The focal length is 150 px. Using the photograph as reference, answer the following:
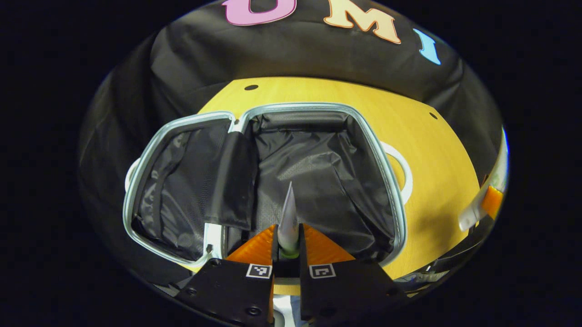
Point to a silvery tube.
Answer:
(288,218)

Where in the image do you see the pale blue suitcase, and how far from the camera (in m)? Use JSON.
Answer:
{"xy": [392, 195], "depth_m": 0.153}

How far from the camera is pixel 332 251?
8.5 cm

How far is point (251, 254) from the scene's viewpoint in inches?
3.21

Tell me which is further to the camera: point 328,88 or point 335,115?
point 328,88

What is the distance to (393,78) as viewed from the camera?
415 mm

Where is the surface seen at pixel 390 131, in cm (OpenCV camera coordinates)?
(28.1, -11.4, 32.8)

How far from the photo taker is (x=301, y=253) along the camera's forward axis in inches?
3.30

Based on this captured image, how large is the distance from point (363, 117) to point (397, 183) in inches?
5.73

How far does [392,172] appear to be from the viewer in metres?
0.165

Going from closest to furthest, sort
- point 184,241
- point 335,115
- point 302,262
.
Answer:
point 302,262, point 184,241, point 335,115

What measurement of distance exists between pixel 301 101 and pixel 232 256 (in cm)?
44.0

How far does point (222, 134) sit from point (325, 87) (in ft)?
1.384

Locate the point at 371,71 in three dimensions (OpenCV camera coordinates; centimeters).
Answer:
(34.4, -46.3, 42.1)

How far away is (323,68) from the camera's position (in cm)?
46.1

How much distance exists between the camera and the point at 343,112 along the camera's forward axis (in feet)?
0.831

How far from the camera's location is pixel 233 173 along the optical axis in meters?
0.179

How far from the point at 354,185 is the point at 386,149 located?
3.84 inches
